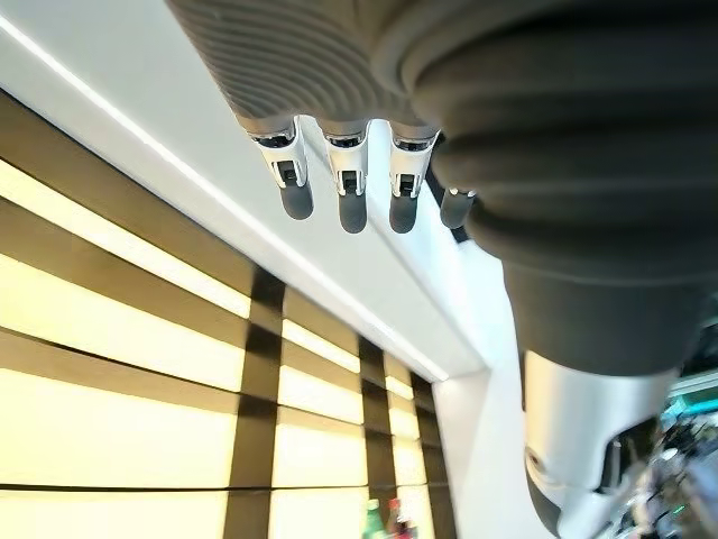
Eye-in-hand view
Point [553, 227] has a depth from the camera of 62 mm.
Seen from the camera, point [346, 40] lies at a depth of 64 mm.
From the lens, point [627, 407] is about 99 mm away.
The scene depth at point [599, 448] is 128 mm.
From where the picture was taken, point [445, 145] is about 66 mm away.
From the lens, point [426, 151] is about 140 mm away.
The scene depth at point [508, 125] is 56 mm.
The estimated distance from point [445, 145] to point [346, 40] is 26 mm.
